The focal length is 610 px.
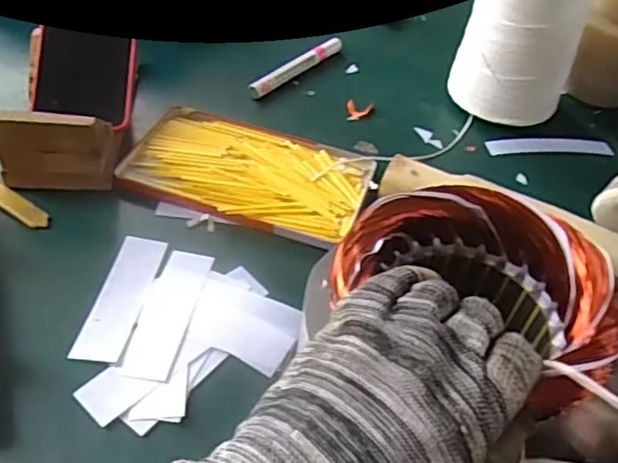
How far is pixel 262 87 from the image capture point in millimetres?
604

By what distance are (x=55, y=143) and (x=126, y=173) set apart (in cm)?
6.2

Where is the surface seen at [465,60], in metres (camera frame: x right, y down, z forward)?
(0.157, -0.171, 0.608)

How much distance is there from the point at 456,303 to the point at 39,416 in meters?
0.261

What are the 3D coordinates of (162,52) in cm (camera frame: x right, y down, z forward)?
(-15.9, -19.5, 65.9)

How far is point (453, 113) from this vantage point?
2.025ft

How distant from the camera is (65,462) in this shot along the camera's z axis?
343 mm

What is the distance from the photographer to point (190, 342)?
397 mm

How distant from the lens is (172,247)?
45.8 centimetres

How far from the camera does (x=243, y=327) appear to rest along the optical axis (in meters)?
0.413

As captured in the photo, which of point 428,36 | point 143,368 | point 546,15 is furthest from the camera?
point 428,36

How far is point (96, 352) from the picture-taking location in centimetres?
38.6

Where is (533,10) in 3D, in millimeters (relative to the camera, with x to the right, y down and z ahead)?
(195, -193, 530)

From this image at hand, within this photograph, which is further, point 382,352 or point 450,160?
point 450,160

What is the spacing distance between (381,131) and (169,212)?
0.741ft

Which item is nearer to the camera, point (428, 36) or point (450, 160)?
point (450, 160)

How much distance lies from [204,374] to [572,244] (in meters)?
0.231

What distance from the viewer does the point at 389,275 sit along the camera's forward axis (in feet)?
0.801

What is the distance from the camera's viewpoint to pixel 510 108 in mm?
587

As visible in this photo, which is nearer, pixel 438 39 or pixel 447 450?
pixel 447 450

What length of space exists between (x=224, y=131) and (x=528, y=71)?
0.285 meters

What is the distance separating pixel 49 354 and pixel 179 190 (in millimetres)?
169

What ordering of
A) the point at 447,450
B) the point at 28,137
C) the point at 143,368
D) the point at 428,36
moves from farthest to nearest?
1. the point at 428,36
2. the point at 28,137
3. the point at 143,368
4. the point at 447,450
